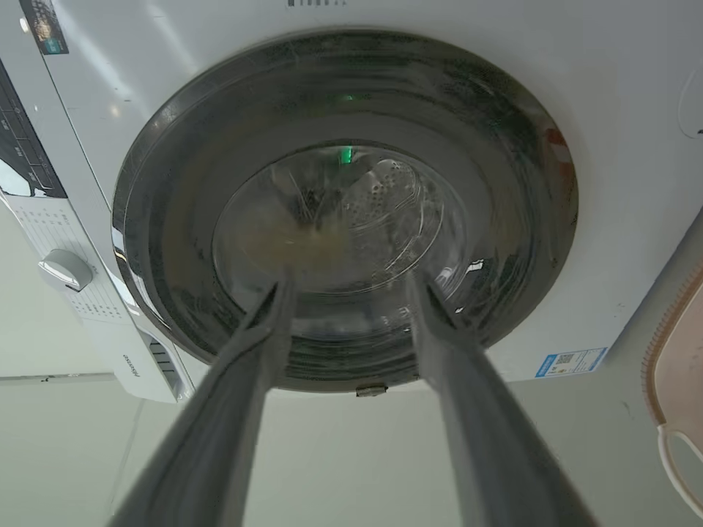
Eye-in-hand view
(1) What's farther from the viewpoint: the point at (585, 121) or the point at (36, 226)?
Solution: The point at (36, 226).
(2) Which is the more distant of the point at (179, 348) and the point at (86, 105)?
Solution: The point at (179, 348).
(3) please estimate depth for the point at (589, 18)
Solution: About 12.2 inches.
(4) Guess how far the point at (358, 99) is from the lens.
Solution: About 11.9 inches.
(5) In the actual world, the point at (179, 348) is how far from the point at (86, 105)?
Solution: About 13.1 inches.
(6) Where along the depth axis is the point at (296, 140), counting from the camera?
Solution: About 12.7 inches.
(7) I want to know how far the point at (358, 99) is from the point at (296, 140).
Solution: About 2.6 inches.
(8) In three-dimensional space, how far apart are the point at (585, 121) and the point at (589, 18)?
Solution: About 3.7 inches.
